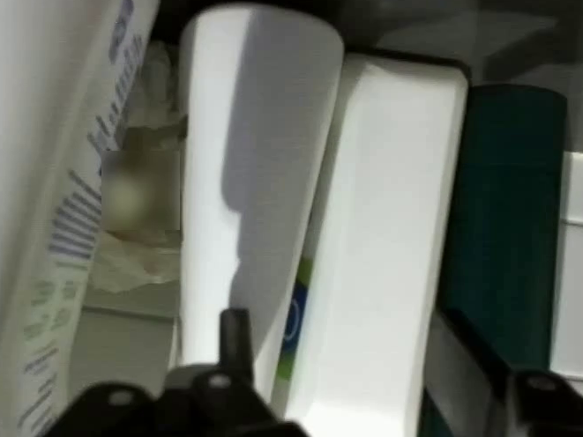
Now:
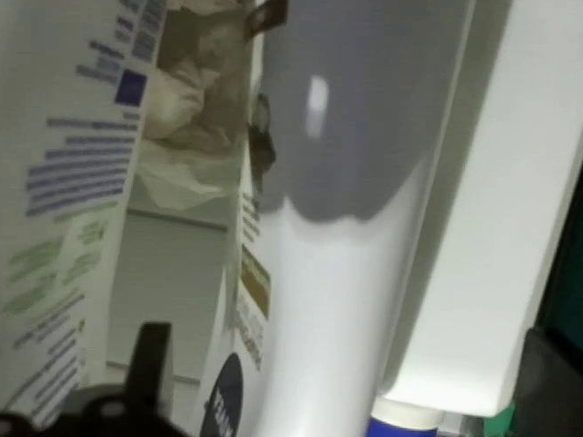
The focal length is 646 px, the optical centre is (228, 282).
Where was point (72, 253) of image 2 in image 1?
[58, 302]
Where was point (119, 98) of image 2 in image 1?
[100, 172]
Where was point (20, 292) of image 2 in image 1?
[32, 319]
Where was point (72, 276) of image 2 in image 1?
[55, 324]
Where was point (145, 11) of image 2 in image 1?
[124, 107]
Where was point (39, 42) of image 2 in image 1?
[70, 107]
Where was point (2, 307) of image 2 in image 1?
[24, 324]
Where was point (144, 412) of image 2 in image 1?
on the gripper
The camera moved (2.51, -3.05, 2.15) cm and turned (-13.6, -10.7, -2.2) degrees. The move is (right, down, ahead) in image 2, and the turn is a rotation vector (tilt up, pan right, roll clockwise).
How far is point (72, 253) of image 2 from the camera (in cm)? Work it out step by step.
In image 1: (58, 302)
Lens distortion: small
With the camera's turn undone = (58, 302) rotated by (13.6, 10.7, 2.2) degrees = (183, 144)
Parallax in x = 183 - 72 = 111 px
Pixels from centre = 183 - 228 = -45 px
Depth = (focal length * move right - pixels from centre * move ahead) / parallax = (646 * 2.51 - (-45) * 2.15) / 111 = (1621.46 - (-96.75)) / 111 = 1718.21 / 111 = 15.5 cm
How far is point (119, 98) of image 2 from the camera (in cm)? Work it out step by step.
In image 1: (100, 172)
Lens distortion: small
With the camera's turn undone = (100, 172) rotated by (13.6, 10.7, 2.2) degrees = (226, 5)
Parallax in x = 226 - 119 = 107 px
Pixels from centre = 226 - 228 = -2 px
Depth = (focal length * move right - pixels from centre * move ahead) / parallax = (646 * 2.51 - (-2) * 2.15) / 107 = (1621.46 - (-4.3)) / 107 = 1625.76 / 107 = 15.2 cm
